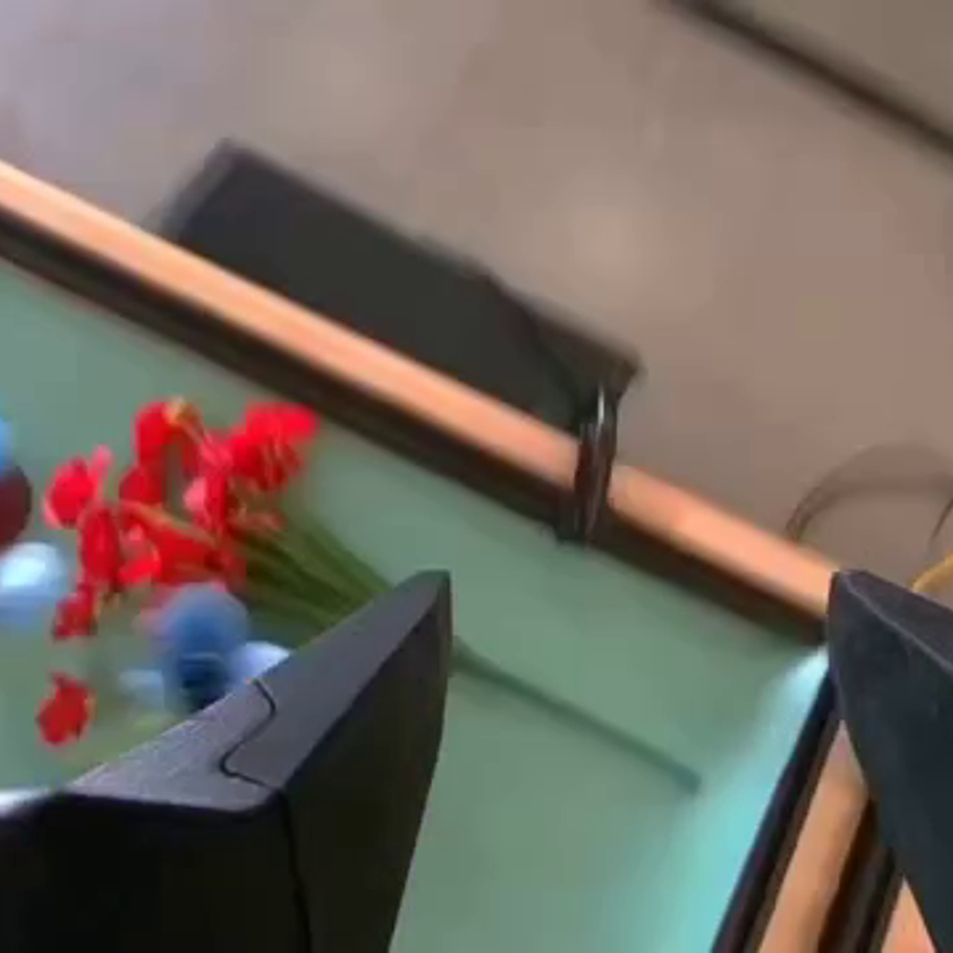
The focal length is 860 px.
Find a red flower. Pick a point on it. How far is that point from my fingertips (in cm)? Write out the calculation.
Where the fingertips would meet: pixel (663, 615), depth ≈ 10.9 cm
Red flower: pixel (64, 713), depth ≈ 35.0 cm
Forward = object depth − fingertip depth = 35.0 − 10.9 = 24.1 cm
Right of the fingertips ≈ -22.2 cm
Down from the fingertips ≈ 8.2 cm
Distance = √(forward² + right² + down²) = √(24.1² + (-22.2)² + 8.2²) = 33.8 cm
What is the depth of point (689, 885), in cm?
39.1
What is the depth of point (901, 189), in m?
1.50
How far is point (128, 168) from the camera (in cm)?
129.0
